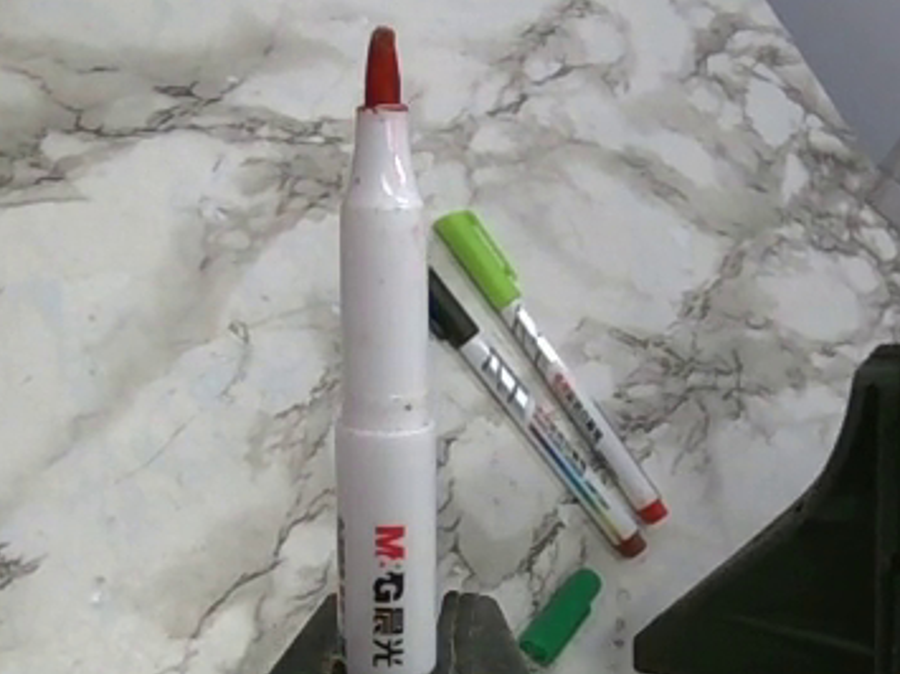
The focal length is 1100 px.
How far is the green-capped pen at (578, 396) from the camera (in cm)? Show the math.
Physical size ≈ 14.0 cm
Endpoints: (449, 214), (664, 516)
Size in the image = √((664 - 449)² + (516 - 214)²) = 371 px
Distance = focal length · physical size / size in the image = 1100 · 14.0 / 371 = 41.5 cm
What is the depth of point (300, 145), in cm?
39.9
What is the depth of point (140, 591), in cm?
30.2
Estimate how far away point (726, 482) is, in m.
0.462
